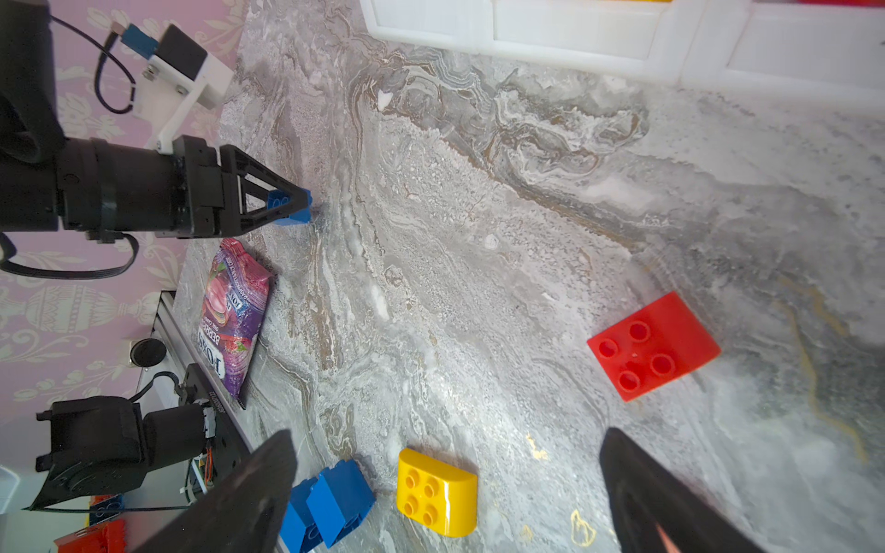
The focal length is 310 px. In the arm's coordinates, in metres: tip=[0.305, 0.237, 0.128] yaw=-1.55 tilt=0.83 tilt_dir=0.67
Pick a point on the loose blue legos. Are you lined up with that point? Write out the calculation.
Loose blue legos: pixel (330, 502)
Where the gripper would land, going straight down: (546, 385)
Offset right in the image ≈ -0.162 m
Offset up in the image ≈ -0.093 m
Image right, in the arm's axes = (cos(yaw), sin(yaw)) = (cos(-1.55), sin(-1.55)) = (0.021, -1.000)
Image up, in the arm's axes = (-sin(yaw), cos(yaw)) = (1.000, 0.021)
Move = offset right × image right + offset up × image up = -0.162 × (0.021, -1.000) + (-0.093) × (1.000, 0.021) = (-0.096, 0.160) m
Target = tip + move = (0.305, 0.237) + (-0.096, 0.160) = (0.209, 0.397) m
Distance to move = √((-0.096)² + 0.160²) = 0.187 m
Lined up (within 0.02 m)? 0.187 ≥ 0.02, so no
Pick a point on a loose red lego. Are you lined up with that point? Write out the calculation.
Loose red lego: pixel (653, 345)
Where the gripper would land, going straight down: (546, 385)
Offset right in the image ≈ 0.057 m
Offset up in the image ≈ 0.025 m
Image right, in the arm's axes = (cos(yaw), sin(yaw)) = (cos(-1.55), sin(-1.55)) = (0.021, -1.000)
Image up, in the arm's axes = (-sin(yaw), cos(yaw)) = (1.000, 0.021)
Move = offset right × image right + offset up × image up = 0.057 × (0.021, -1.000) + 0.025 × (1.000, 0.021) = (0.026, -0.056) m
Target = tip + move = (0.305, 0.237) + (0.026, -0.056) = (0.331, 0.181) m
Distance to move = √(0.026² + (-0.056)²) = 0.062 m
Lined up (within 0.02 m)? 0.062 ≥ 0.02, so no
